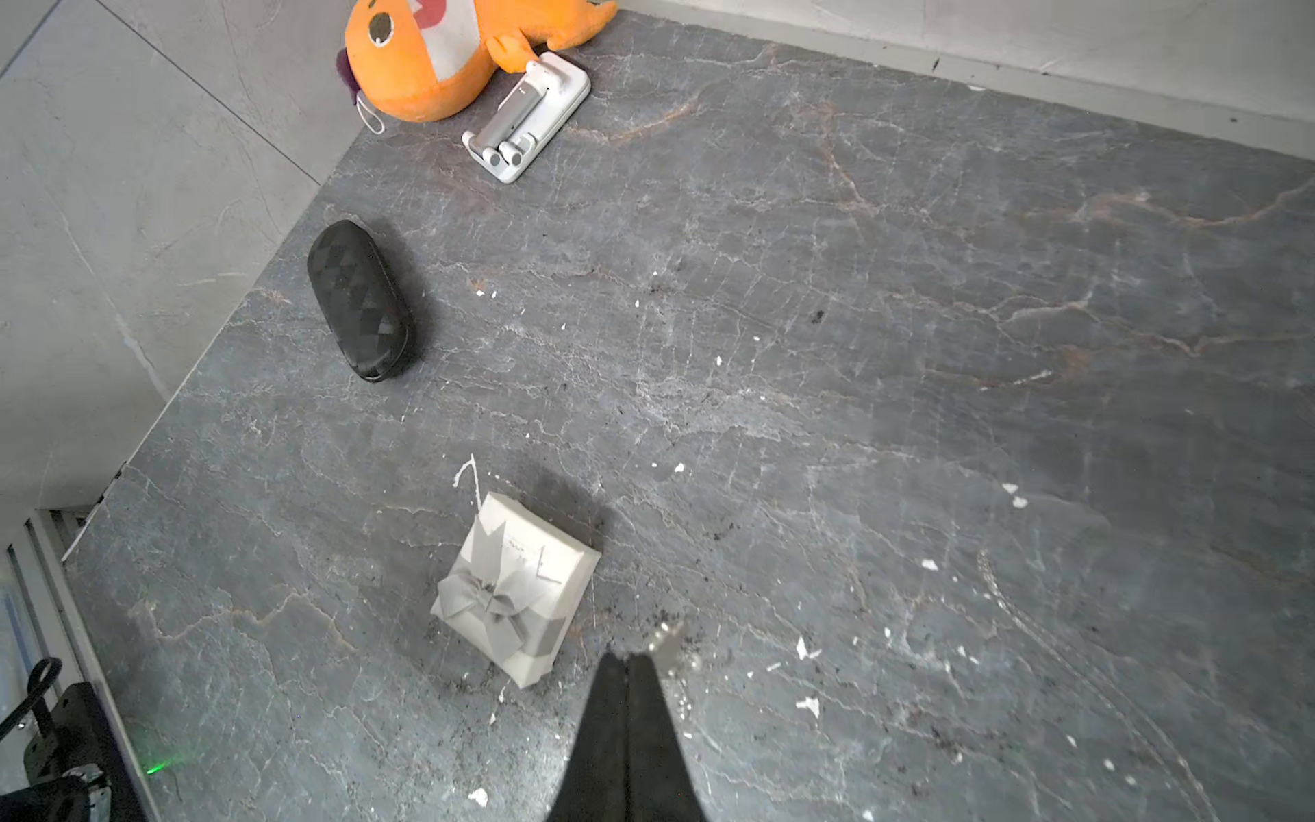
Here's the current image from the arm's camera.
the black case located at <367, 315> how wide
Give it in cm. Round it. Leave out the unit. 6
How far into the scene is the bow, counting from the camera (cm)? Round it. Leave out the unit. 26
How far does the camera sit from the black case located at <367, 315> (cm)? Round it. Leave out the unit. 35
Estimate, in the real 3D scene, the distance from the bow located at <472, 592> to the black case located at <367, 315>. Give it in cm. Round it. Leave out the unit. 22
